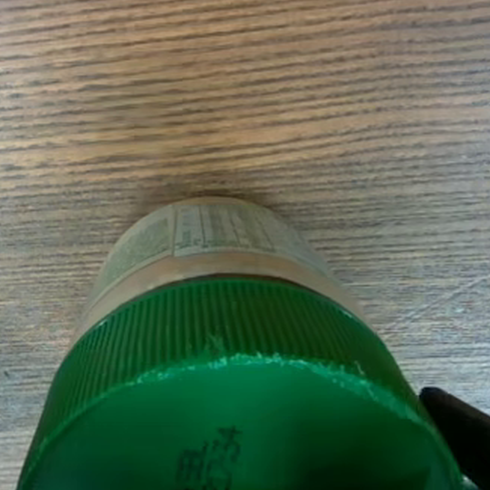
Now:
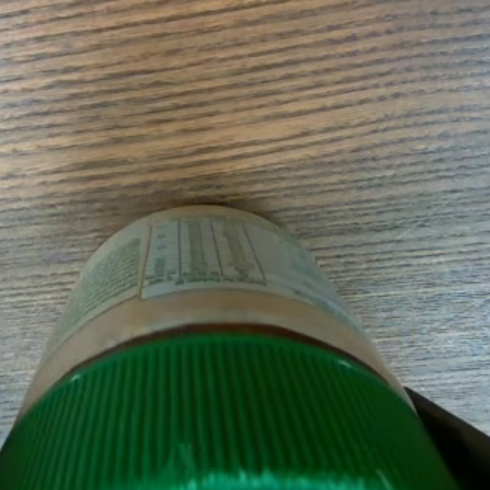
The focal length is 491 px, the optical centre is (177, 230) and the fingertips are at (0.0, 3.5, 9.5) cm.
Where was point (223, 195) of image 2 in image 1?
[227, 189]
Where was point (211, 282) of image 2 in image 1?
[231, 247]
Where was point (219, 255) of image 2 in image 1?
[235, 230]
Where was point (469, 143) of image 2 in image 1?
[440, 153]
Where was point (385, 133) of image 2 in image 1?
[368, 141]
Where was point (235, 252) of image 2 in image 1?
[248, 229]
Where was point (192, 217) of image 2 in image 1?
[210, 204]
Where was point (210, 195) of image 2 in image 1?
[215, 189]
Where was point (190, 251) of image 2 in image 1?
[211, 226]
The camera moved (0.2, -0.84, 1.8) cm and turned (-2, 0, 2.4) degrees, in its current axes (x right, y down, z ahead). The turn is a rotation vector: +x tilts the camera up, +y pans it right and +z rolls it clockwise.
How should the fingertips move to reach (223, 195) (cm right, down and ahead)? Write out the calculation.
Same point in image 1: (227, 189)
Lens distortion: small
Corrected for the turn = (227, 189) rotated by (2, 0, -2.4) degrees = (225, 170)
Parallax in y = 170 - 195 = -25 px
Pixels from centre = 170 - 230 = -60 px
Depth = (focal length * move down - pixels from centre * move ahead) / parallax = (491 * (-0.84) - (-60) * 1.8) / (-25) = (-412.44 - (-108)) / (-25) = -304.44 / (-25) = 12.2 cm
Right of the camera = (x - centre x) * depth / focal length = (223 - 177) * 12.2 / 491 = 1.1 cm
Down from the camera = (y - centre y) * depth / focal length = (195 - 230) * 12.2 / 491 = -0.9 cm
From the fingertips = (right, down, depth) - fingertips = (1.1, -0.9, 12.2) - (0.0, 3.5, 9.5) = (1.1, -4.4, 2.7) cm
Would closing now pinch that exact spot? no
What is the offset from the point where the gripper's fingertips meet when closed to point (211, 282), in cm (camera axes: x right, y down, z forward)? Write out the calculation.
Same point in image 1: (231, 247)
Lens distortion: small
Corrected for the turn = (231, 247) rotated by (2, 0, -2.4) degrees = (231, 228)
Parallax in y = 228 - 282 = -54 px
Pixels from centre = 228 - 230 = -2 px
Depth = (focal length * move down - pixels from centre * move ahead) / parallax = (491 * (-0.84) - (-2) * 1.8) / (-54) = (-412.44 - (-3.6)) / (-54) = -408.84 / (-54) = 7.6 cm
Right of the camera = (x - centre x) * depth / focal length = (211 - 177) * 7.6 / 491 = 0.5 cm
Down from the camera = (y - centre y) * depth / focal length = (282 - 230) * 7.6 / 491 = 0.8 cm
From the fingertips = (right, down, depth) - fingertips = (0.5, 0.8, 7.6) - (0.0, 3.5, 9.5) = (0.5, -2.7, -1.9) cm
Would closing now pinch that exact spot? no
